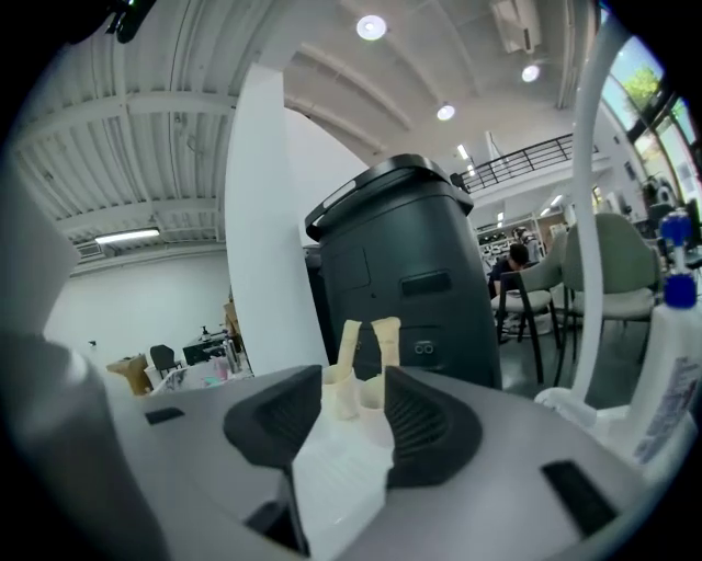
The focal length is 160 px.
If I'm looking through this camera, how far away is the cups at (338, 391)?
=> Roughly 28.1 cm from the viewpoint.
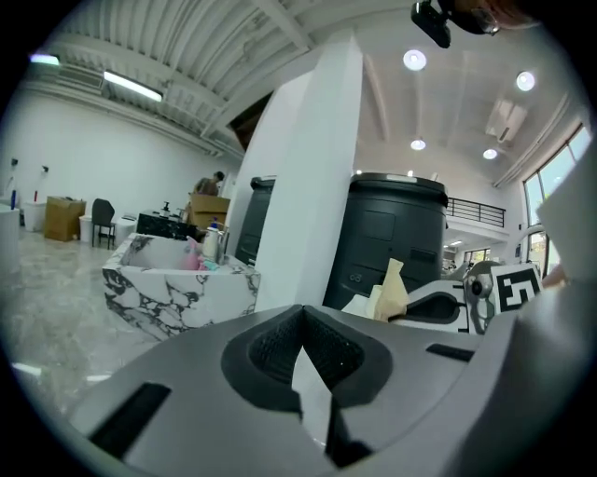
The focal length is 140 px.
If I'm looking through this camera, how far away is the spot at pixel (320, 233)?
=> Roughly 45.7 cm from the viewpoint.
